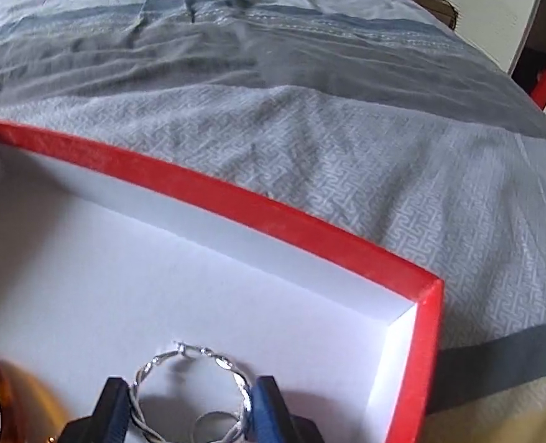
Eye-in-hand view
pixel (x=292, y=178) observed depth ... 18.8 centimetres.
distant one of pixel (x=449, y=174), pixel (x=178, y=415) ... Pixel (x=449, y=174).
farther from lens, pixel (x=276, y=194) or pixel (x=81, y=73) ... Pixel (x=81, y=73).
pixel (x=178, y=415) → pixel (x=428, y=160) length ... 20.2 centimetres.
